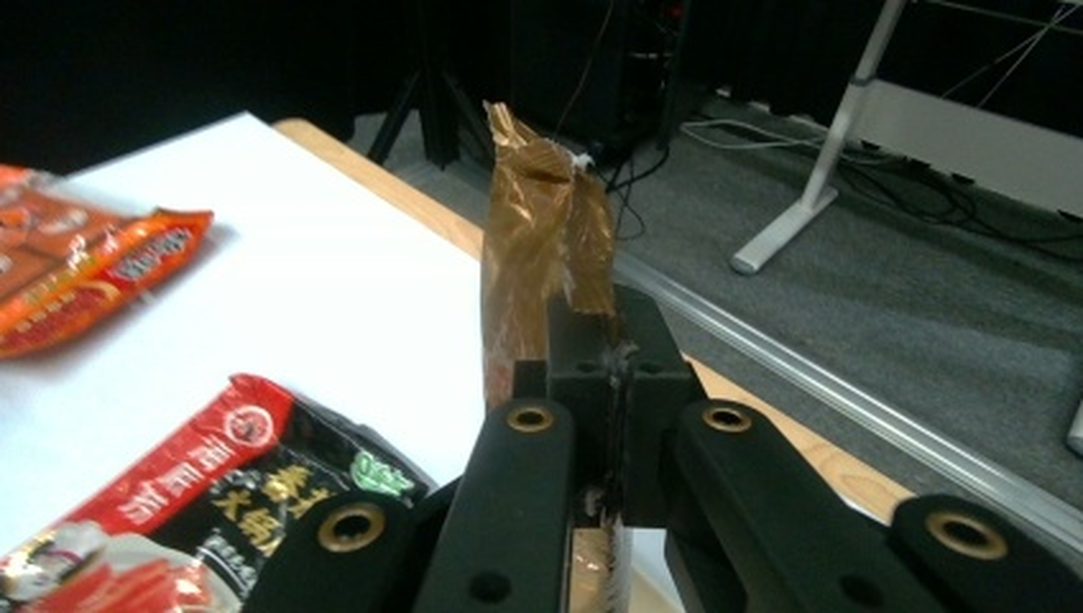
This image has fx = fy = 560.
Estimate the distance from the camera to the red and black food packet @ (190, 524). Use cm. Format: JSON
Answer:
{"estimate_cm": 29.4}
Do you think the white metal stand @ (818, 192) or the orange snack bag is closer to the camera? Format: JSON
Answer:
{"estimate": "orange snack bag"}
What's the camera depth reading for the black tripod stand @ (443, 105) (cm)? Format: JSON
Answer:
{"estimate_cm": 161.9}
